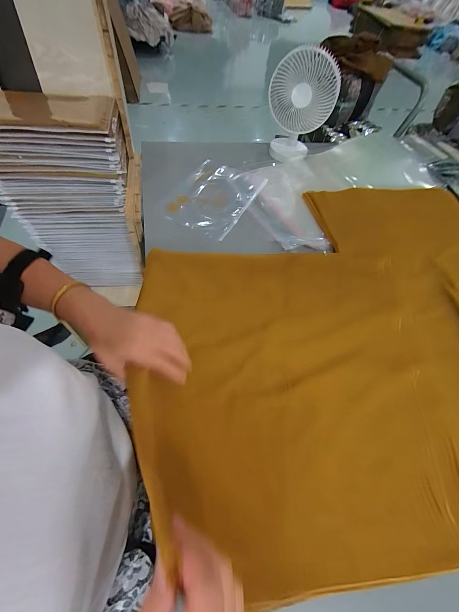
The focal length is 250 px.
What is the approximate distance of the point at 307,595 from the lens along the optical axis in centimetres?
28.8

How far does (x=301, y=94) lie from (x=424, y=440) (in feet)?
2.735

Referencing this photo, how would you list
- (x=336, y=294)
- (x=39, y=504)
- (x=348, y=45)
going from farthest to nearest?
(x=348, y=45), (x=336, y=294), (x=39, y=504)

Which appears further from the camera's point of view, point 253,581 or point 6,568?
point 253,581

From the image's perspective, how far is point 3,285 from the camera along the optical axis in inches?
13.43

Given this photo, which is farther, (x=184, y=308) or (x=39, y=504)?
(x=184, y=308)

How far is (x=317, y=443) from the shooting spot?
39.1cm

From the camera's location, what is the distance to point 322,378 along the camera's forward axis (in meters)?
0.431

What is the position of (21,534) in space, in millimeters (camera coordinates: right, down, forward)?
(-128, 141, 156)

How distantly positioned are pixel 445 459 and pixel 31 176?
96.9cm

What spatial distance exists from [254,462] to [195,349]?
0.198 meters

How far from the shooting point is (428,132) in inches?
42.01

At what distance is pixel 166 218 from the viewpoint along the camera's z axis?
0.627 meters

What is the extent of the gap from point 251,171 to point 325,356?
58.8 centimetres

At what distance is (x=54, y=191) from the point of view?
62.4cm

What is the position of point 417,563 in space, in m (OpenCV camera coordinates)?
(0.234, 0.321, 0.316)

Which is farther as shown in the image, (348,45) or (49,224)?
(348,45)

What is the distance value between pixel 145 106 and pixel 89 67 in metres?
2.002

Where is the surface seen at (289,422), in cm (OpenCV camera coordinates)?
(9.5, 18.5, 40.1)

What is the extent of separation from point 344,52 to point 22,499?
133.9 centimetres

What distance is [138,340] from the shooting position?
0.358 meters

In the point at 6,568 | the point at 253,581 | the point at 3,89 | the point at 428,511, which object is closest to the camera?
the point at 6,568

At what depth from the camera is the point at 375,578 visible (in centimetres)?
30.6
